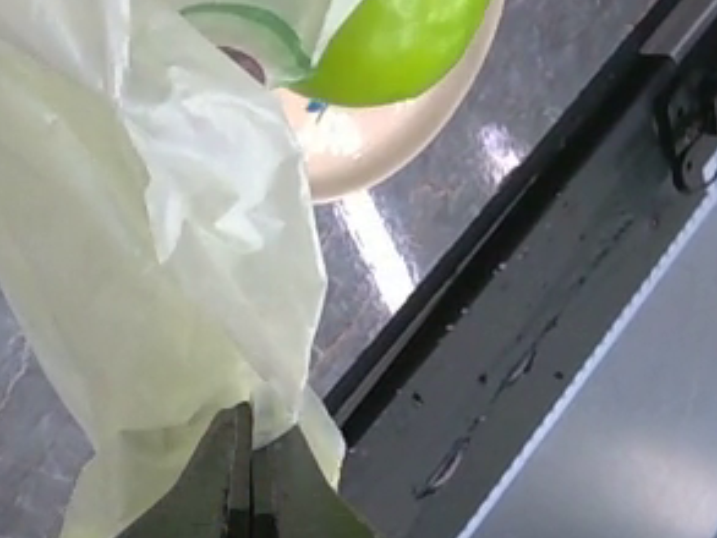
From where the picture was taken, the spot at (x=537, y=478) is about 57.1 cm away.
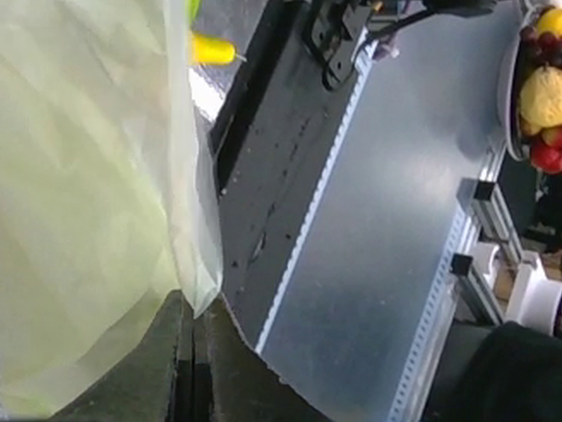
From where the picture was taken, the spot at (x=218, y=369) is about 9.8 cm away.
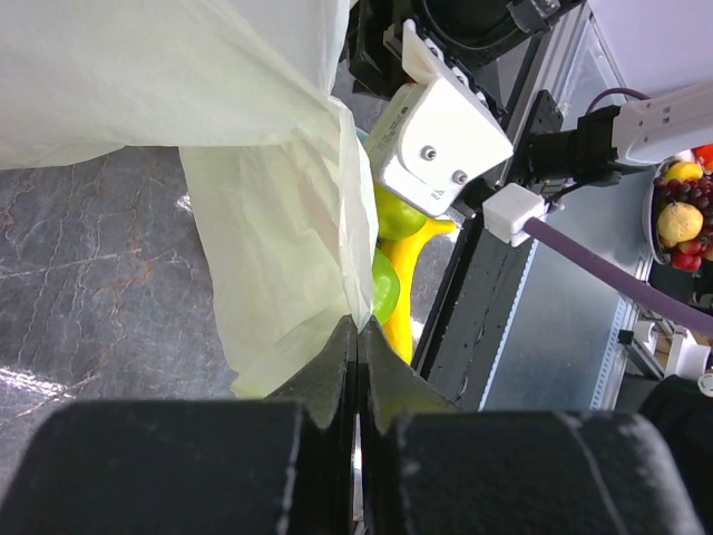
From where the picture was taken, the spot at (x=335, y=400) is about 7.9 cm away.
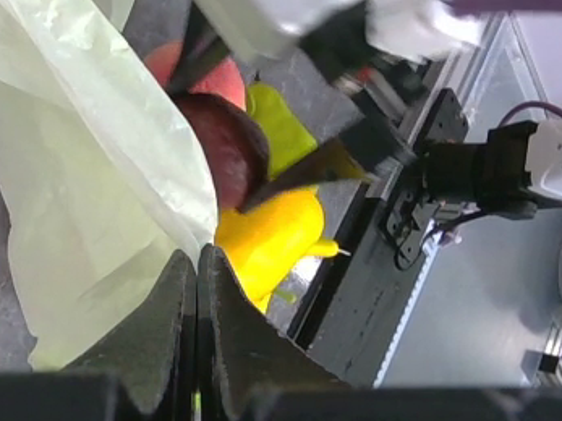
From where the picture was taken, the spot at (x=196, y=41) is about 27.6 cm away.
